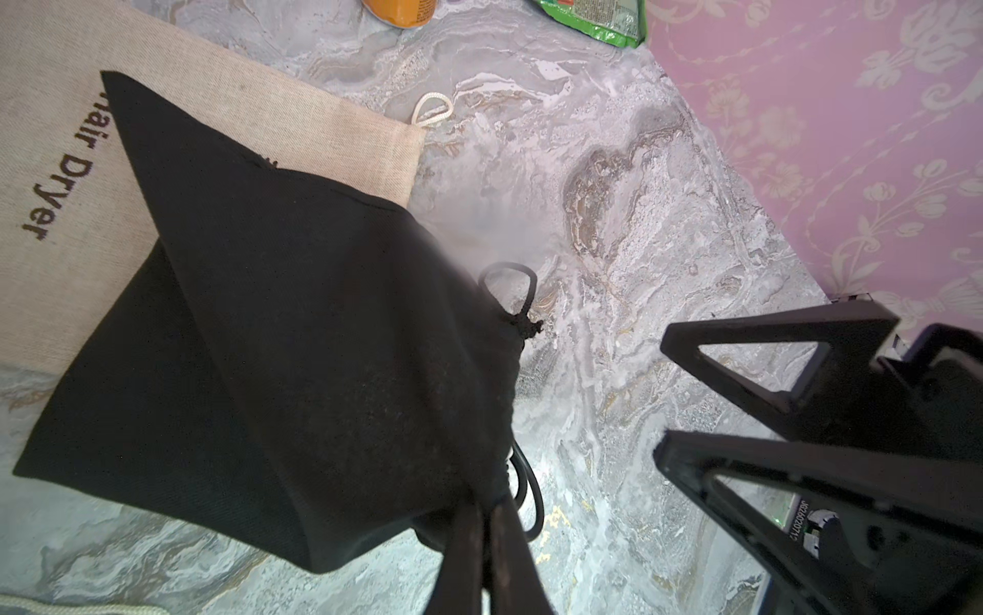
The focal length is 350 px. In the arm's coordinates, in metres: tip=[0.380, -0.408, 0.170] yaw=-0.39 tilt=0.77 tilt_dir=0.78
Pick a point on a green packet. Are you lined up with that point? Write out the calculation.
Green packet: at (612, 20)
Spot straight below the gripper: (409, 432)
Gap right in the picture ≈ 0.188 m
Gap up in the picture ≈ 0.374 m
Picture right, in the arm's axes = (cos(yaw), sin(yaw)) = (cos(-0.39), sin(-0.39)) = (0.925, -0.380)
Picture up, in the arm's axes = (-sin(yaw), cos(yaw)) = (0.380, 0.925)
Move = gap right * picture right + gap up * picture up = 0.188 * (0.925, -0.380) + 0.374 * (0.380, 0.925) = (0.316, 0.275) m
Target = tip + move = (0.380, -0.408) + (0.316, 0.275) = (0.696, -0.133) m
Distance to move = sqrt(0.316^2 + 0.275^2) = 0.419 m
Lined up (within 0.02 m)? 0.419 >= 0.02, so no
